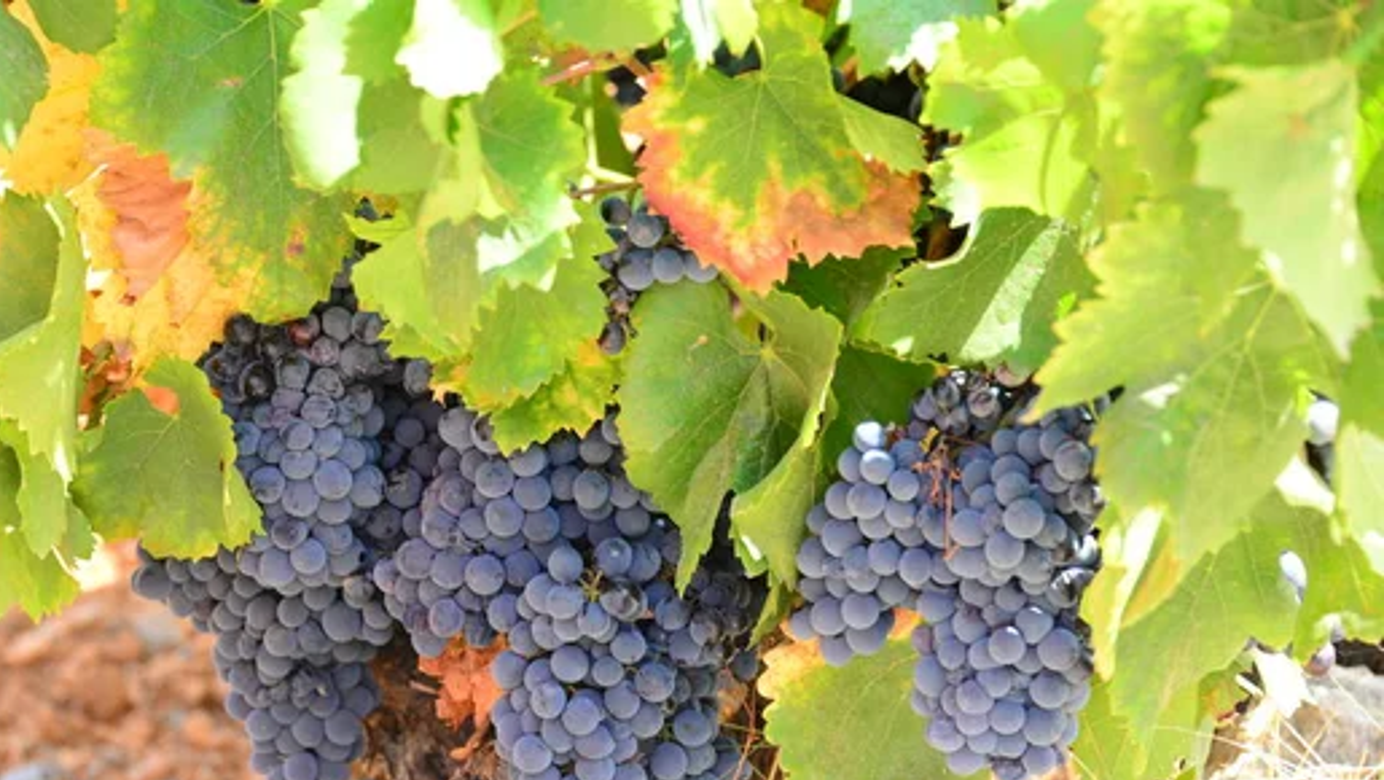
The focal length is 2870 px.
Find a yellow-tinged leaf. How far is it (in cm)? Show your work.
Location: (149, 259)
Opposite edges: (98, 133), (184, 356)
Size in pixels = sqrt((184 - 98)**2 + (356 - 133)**2) = 239 px
Physical size ~ 8.2 cm
Depth = focal length * physical size / size in pixels = 2870 * 8.2 / 239 = 98.5 cm
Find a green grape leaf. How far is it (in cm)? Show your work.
Location: (44, 364)
Opposite edges: (38, 550), (52, 200)
Size in pixels = sqrt((52 - 38)**2 + (550 - 200)**2) = 350 px
Physical size ~ 11.7 cm
Depth = focal length * physical size / size in pixels = 2870 * 11.7 / 350 = 95.9 cm
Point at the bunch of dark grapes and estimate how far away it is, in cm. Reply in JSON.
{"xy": [310, 536], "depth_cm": 103.7}
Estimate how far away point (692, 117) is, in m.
0.913
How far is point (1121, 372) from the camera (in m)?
0.820
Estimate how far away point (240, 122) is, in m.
0.945
